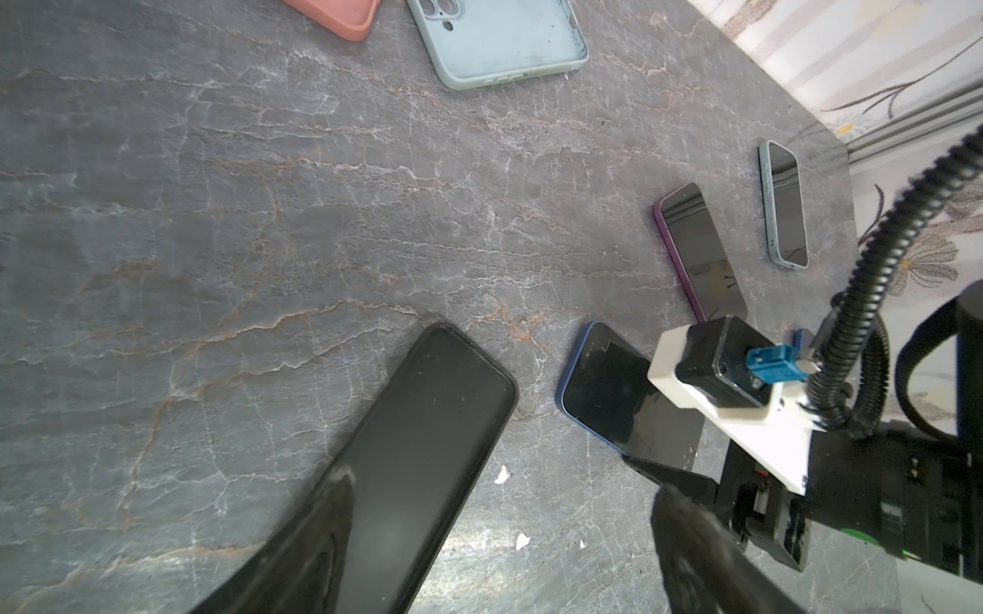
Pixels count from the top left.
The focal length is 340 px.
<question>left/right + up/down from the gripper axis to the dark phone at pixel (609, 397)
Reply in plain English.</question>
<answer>In the gripper frame, pointing the fingers straight at the dark phone at pixel (609, 397) calls for a shift of 3.3 inches to the right and 3.5 inches down.</answer>
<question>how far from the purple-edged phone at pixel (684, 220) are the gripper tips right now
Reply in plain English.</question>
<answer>Distance from the claw tips to the purple-edged phone at pixel (684, 220) is estimated at 12.5 inches.</answer>
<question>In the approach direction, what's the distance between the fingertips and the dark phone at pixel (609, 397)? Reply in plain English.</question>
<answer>The axial distance from the jaws to the dark phone at pixel (609, 397) is 5.6 inches.</answer>
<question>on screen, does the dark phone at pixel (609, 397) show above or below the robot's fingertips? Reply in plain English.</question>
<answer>The dark phone at pixel (609, 397) appears above the robot's fingertips in the image.</answer>
